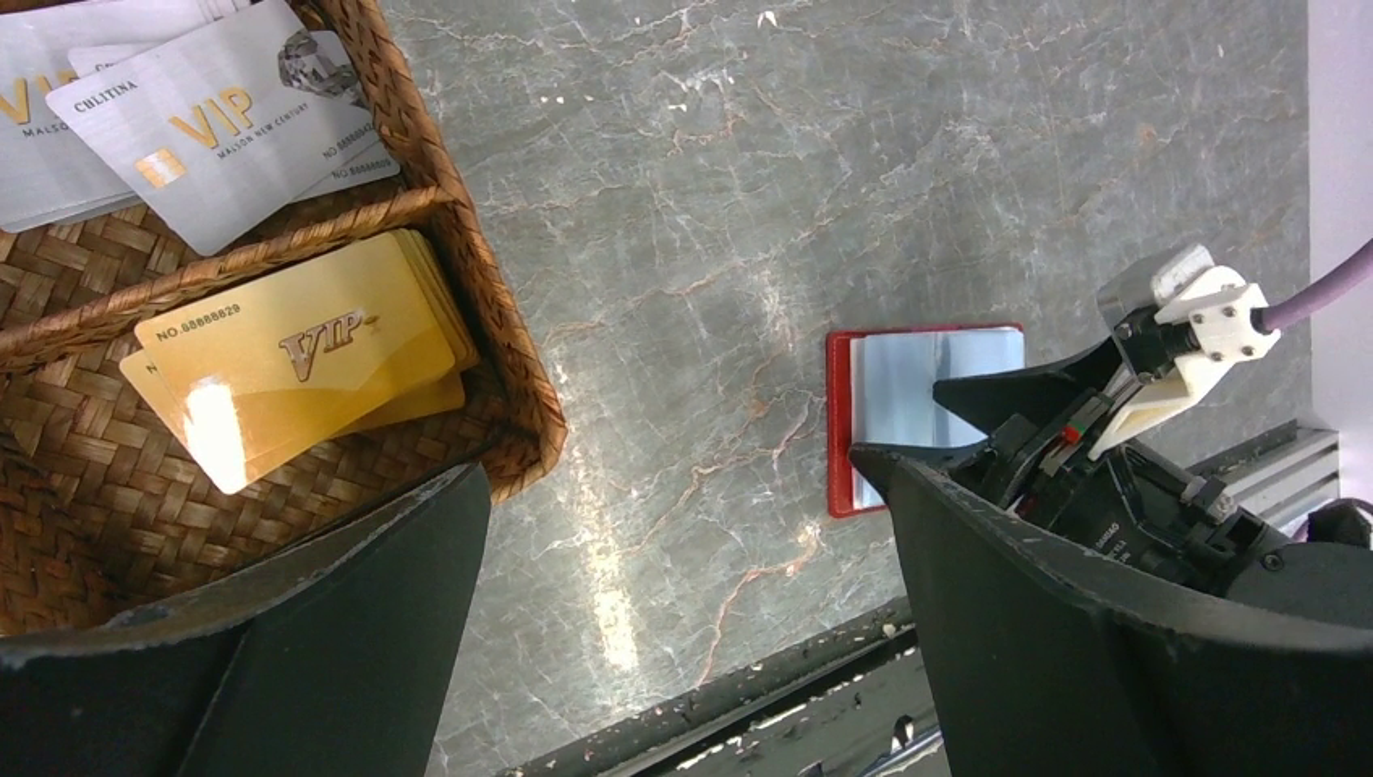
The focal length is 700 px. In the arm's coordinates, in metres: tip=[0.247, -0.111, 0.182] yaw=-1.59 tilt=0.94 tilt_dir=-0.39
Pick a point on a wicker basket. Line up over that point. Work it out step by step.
Wicker basket: at (517, 424)
Spot straight below the gripper: (561, 440)
Gap right in the image ≈ -0.001 m
Gap up in the image ≈ 0.002 m
Image right, in the arm's axes = (cos(yaw), sin(yaw)) = (cos(-1.59), sin(-1.59)) = (-0.019, -1.000)
Image up, in the arm's axes = (-sin(yaw), cos(yaw)) = (1.000, -0.019)
Move = gap right × image right + gap up × image up = -0.001 × (-0.019, -1.000) + 0.002 × (1.000, -0.019) = (0.002, 0.001) m
Goal = tip + move = (0.247, -0.111) + (0.002, 0.001) = (0.249, -0.110) m
Distance to move = √(0.002² + 0.001²) = 0.002 m
Lined up already (within 0.02 m)? 0.002 < 0.02, so yes
